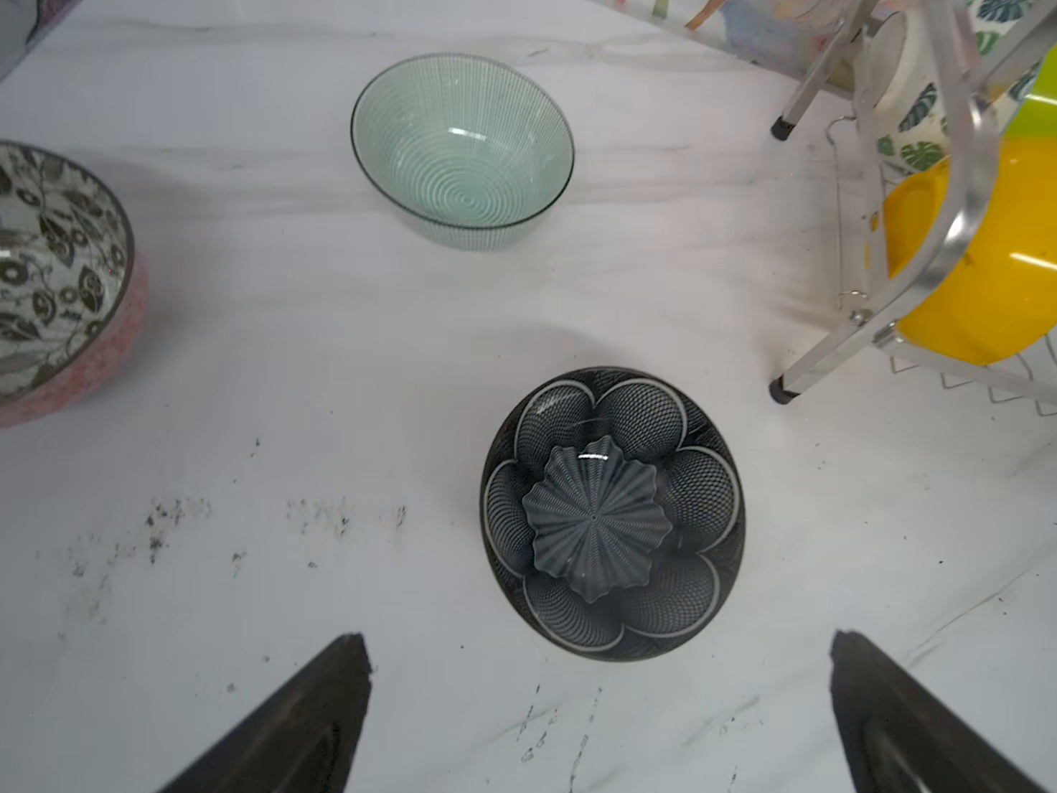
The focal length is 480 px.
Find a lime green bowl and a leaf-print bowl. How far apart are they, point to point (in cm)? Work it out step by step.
Lime green bowl: pixel (462, 142), depth: about 29.8 cm
Leaf-print bowl: pixel (31, 277), depth: about 22.3 cm
Offset in the image plane: about 20.1 cm
Depth offset = 29.8 - 22.3 = 7.5 cm
Straight-line distance = sqrt(offset in the image plane^2 + depth offset^2) = sqrt(20.1^2 + 7.5^2) = 21.5 cm
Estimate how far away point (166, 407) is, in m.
0.229
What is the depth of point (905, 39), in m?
0.276
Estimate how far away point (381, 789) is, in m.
0.198
